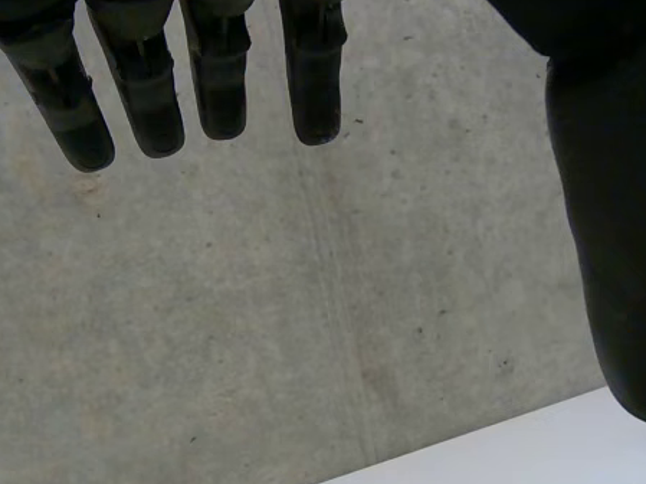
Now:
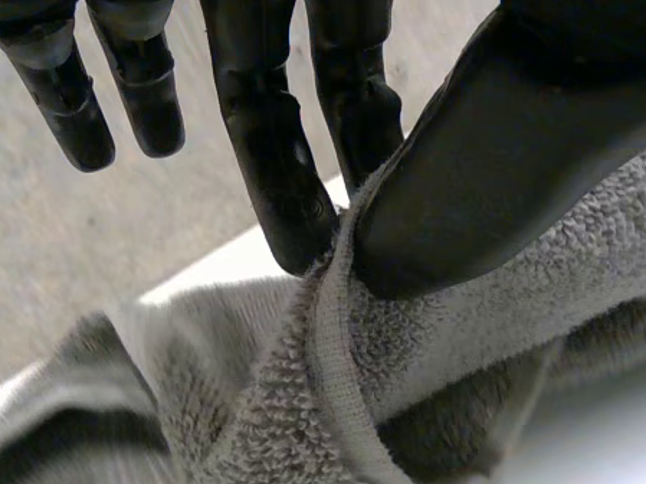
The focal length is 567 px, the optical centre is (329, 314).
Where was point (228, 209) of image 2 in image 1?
[316, 455]
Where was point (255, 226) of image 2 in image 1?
[337, 477]
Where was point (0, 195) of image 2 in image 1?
[126, 400]
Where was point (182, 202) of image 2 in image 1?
[277, 440]
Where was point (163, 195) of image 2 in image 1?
[263, 430]
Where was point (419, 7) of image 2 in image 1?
[536, 314]
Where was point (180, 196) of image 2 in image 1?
[278, 434]
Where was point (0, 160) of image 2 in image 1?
[137, 371]
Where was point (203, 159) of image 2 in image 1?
[308, 406]
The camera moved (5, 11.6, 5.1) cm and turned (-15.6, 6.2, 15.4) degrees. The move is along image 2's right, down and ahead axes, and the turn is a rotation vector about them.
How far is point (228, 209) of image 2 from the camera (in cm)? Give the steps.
Same point in image 1: (316, 455)
Lens distortion: small
Corrected for the turn = (316, 455) rotated by (15.6, -6.2, -15.4) degrees = (273, 306)
Parallax in y = 306 - 209 = 97 px
Pixels from centre = 306 - 314 = -8 px
Depth = (focal length × move down - pixels from centre × move ahead) / parallax = (567 × 11.6 - (-8) × 5.1) / 97 = (6577.2 - (-40.8)) / 97 = 6618 / 97 = 68.2 cm
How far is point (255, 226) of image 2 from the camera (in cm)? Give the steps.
Same point in image 1: (337, 477)
Lens distortion: small
Corrected for the turn = (337, 477) rotated by (15.6, -6.2, -15.4) degrees = (298, 321)
Parallax in y = 321 - 226 = 95 px
Pixels from centre = 321 - 314 = 7 px
Depth = (focal length × move down - pixels from centre × move ahead) / parallax = (567 × 11.6 - 7 × 5.1) / 95 = (6577.2 - 35.7) / 95 = 6541.5 / 95 = 68.9 cm
